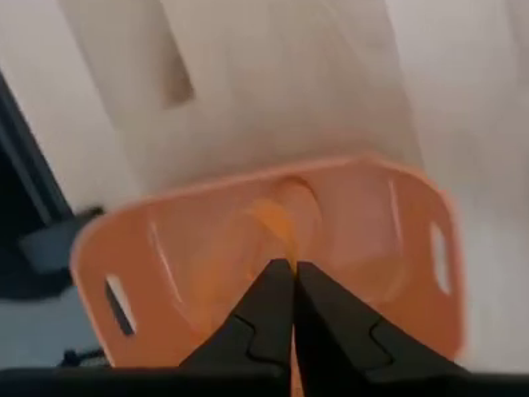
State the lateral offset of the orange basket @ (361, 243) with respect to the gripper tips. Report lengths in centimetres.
right by 4.3 cm
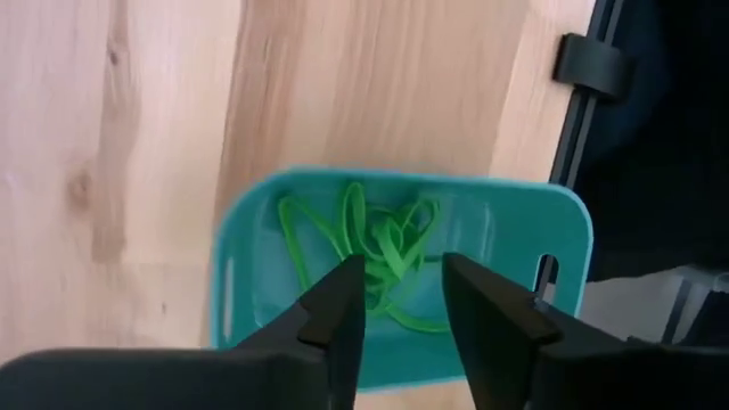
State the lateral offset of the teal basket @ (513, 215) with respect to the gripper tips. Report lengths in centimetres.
right by 6.6 cm
